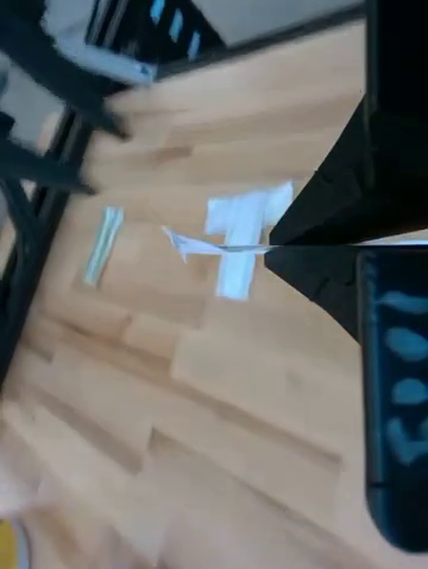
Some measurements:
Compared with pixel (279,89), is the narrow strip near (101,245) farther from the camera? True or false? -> true
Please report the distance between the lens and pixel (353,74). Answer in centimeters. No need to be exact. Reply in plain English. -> From where the picture was taken, pixel (353,74) is about 29 cm away.
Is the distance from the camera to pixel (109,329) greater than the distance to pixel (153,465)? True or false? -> true
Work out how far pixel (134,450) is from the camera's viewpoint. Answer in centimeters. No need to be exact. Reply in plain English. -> The camera's distance to pixel (134,450) comes out to 33 cm.
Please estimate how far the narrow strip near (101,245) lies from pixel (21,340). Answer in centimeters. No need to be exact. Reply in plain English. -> The direct distance between the narrow strip near (101,245) and pixel (21,340) works out to 18 cm.
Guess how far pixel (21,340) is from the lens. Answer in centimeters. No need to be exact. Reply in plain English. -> The estimated depth of pixel (21,340) from the camera is 50 cm.
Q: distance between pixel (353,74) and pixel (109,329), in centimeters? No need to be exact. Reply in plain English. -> The estimated distance from pixel (109,329) to pixel (353,74) is 32 cm.
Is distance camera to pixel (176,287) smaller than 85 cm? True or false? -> true
